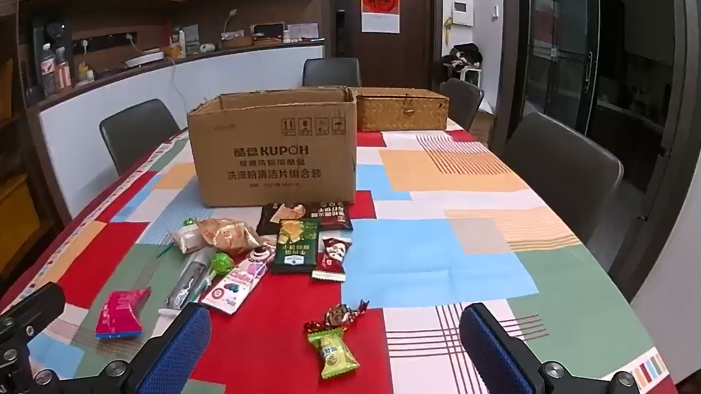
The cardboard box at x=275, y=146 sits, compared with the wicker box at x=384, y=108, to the left in the photo.
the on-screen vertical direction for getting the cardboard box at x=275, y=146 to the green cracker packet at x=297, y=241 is down
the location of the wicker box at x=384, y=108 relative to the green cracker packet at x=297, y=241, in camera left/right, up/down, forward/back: 17 cm to the right, 30 cm up and 38 cm forward
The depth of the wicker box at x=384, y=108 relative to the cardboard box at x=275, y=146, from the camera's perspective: farther.
